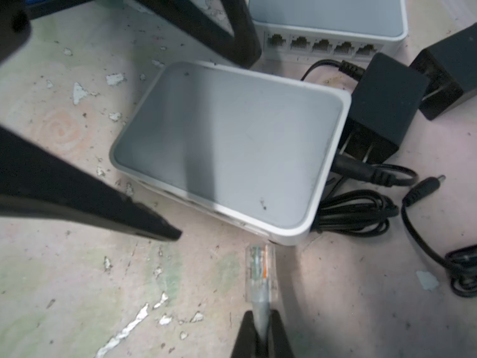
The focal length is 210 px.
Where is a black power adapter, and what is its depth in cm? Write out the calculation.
Pixel: (473, 57)
Endpoints: (444, 39), (476, 94)
Span in pixels = √((476 − 444)² + (94 − 39)²) = 64 px
Actual span ≈ 3.6 cm
Distance = focal length × actual span ÷ span in pixels = 210 × 3.6 ÷ 64 = 11.8 cm
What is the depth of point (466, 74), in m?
0.12
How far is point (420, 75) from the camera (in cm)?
12.1
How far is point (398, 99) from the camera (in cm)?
11.6
